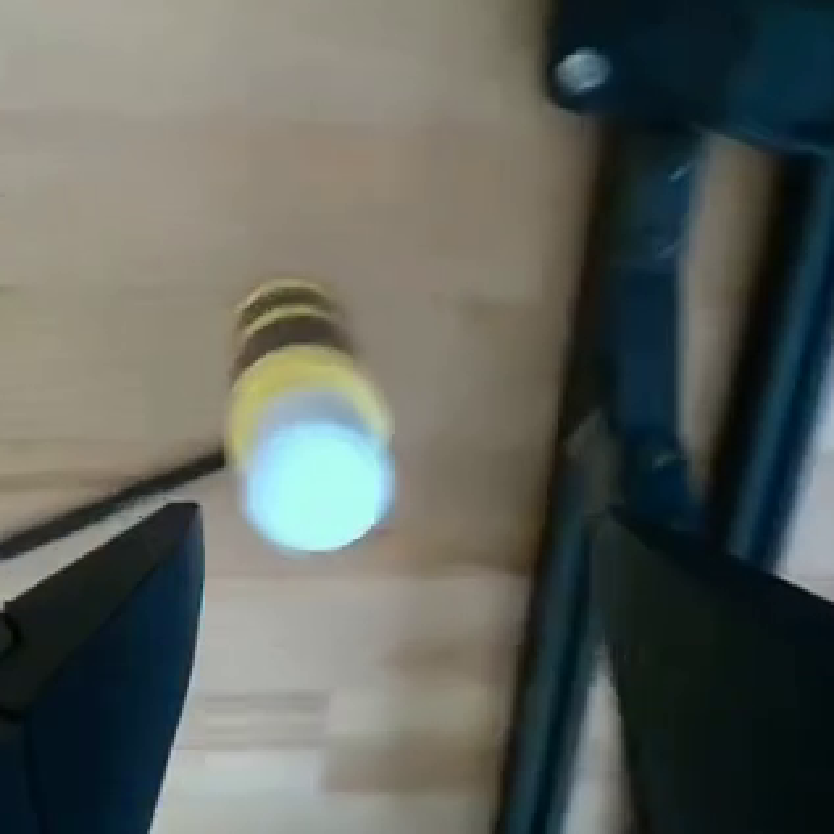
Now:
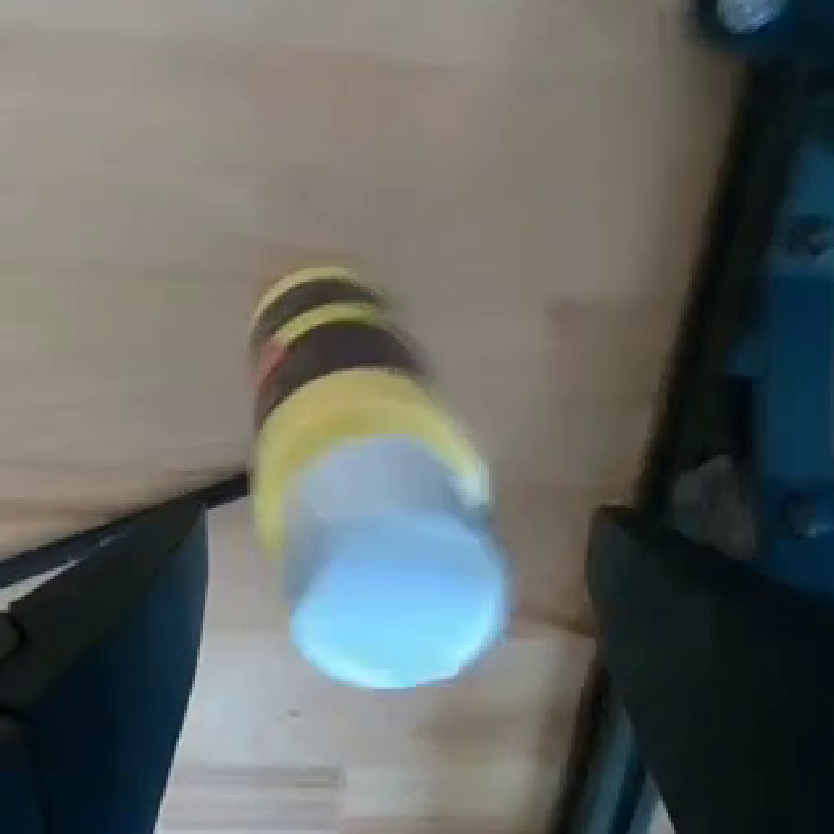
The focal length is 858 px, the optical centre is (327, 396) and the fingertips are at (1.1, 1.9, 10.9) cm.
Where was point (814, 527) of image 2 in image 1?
[656, 462]
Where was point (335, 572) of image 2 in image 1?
[283, 504]
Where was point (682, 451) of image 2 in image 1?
[572, 417]
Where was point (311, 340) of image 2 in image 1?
[266, 331]
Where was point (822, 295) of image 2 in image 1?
[659, 287]
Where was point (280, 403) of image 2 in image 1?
[239, 378]
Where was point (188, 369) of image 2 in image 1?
[182, 364]
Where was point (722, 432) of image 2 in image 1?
[595, 398]
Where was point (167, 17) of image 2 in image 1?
[163, 99]
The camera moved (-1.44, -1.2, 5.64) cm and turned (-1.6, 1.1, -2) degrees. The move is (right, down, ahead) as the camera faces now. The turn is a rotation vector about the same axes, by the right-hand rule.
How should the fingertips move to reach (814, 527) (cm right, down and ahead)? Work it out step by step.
Match in image 1: (656, 462)
Lens distortion: small
With the camera's turn undone = (656, 462) rotated by (1.6, -1.1, 2) degrees = (635, 449)
Disparity in x = 635 - 814 = -179 px
Pixels from centre = 635 - 327 = 308 px
Depth = (focal length · move right - pixels from centre · move ahead) / disparity = (858 · (-1.44) - 308 · 5.64) / (-179) = (-1235.52 - 1737.12) / (-179) = -2972.64 / (-179) = 16.6 cm
Right of the camera = (x - centre x) · depth / focal length = (814 - 327) · 16.6 / 858 = 9.4 cm
Down from the camera = (y - centre y) · depth / focal length = (527 - 396) · 16.6 / 858 = 2.5 cm
Offset = (right, down, depth) - fingertips = (9.4, 2.5, 16.6) - (1.1, 1.9, 10.9) = (8.3, 0.6, 5.7) cm
Between the fingers? no
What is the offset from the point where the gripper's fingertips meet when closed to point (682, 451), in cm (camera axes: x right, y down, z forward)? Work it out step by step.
Match in image 1: (572, 417)
Lens distortion: small
With the camera's turn undone = (572, 417) rotated by (1.6, -1.1, 2) degrees = (554, 401)
Disparity in x = 554 - 682 = -128 px
Pixels from centre = 554 - 327 = 227 px
Depth = (focal length · move right - pixels from centre · move ahead) / disparity = (858 · (-1.44) - 227 · 5.64) / (-128) = (-1235.52 - 1280.28) / (-128) = -2515.8 / (-128) = 19.7 cm
Right of the camera = (x - centre x) · depth / focal length = (682 - 327) · 19.7 / 858 = 8.2 cm
Down from the camera = (y - centre y) · depth / focal length = (451 - 396) · 19.7 / 858 = 1.3 cm
Offset = (right, down, depth) - fingertips = (8.2, 1.3, 19.7) - (1.1, 1.9, 10.9) = (7.1, -0.6, 8.8) cm
Between the fingers? no
